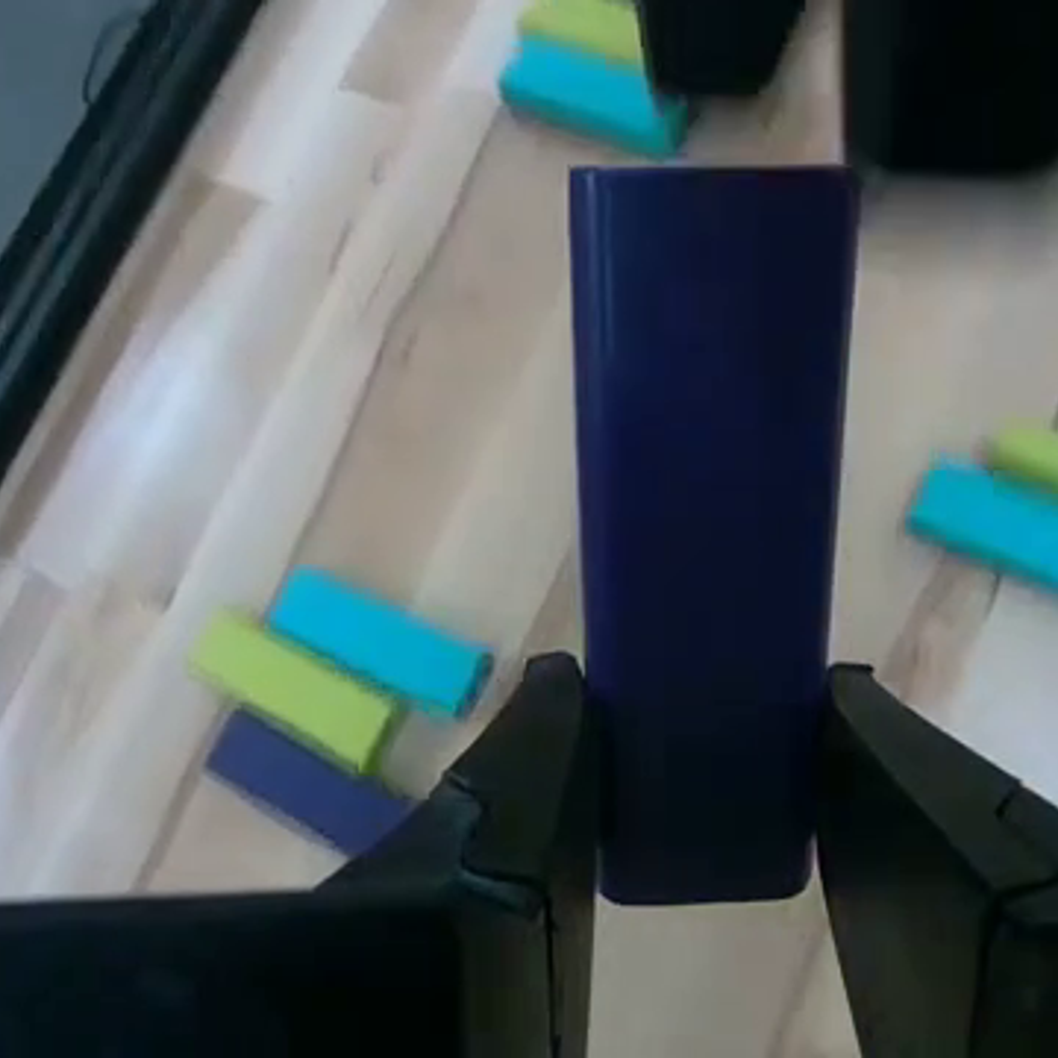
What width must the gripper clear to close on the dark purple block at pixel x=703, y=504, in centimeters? roughly 2 cm
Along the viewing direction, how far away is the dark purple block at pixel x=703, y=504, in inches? roughly 3 in
